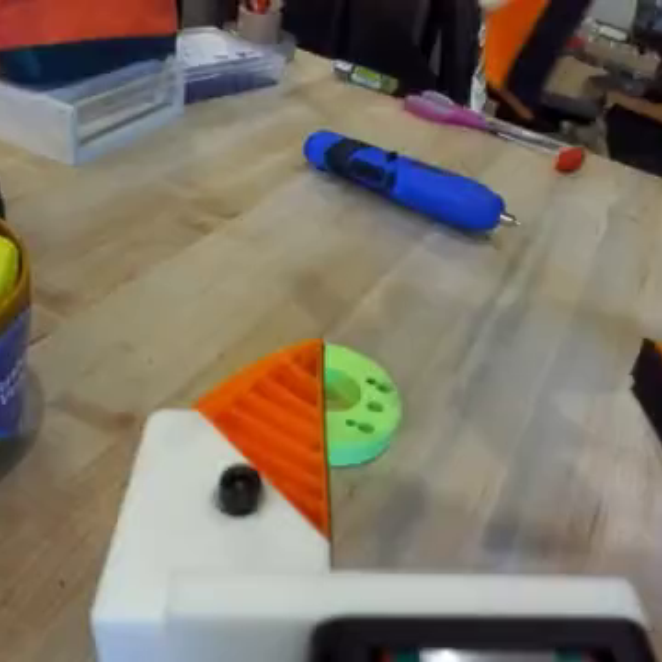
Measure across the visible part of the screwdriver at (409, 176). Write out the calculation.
Actual size ~ 4.6 cm
Edge pixels: (399, 205), (417, 158)
Apparent size = sqrt((417 - 399)**2 + (205 - 158)**2) = 50 px
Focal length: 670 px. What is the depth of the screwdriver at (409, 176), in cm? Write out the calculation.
Depth = focal length * actual size / apparent size = 670 * 4.6 / 50 = 61.6 cm
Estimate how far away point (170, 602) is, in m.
0.108
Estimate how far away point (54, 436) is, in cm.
35.1
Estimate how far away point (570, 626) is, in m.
0.096
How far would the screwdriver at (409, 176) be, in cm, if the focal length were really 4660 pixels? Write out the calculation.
Depth = focal length * actual size / apparent size = 4660 * 4.6 / 50 = 428.7 cm
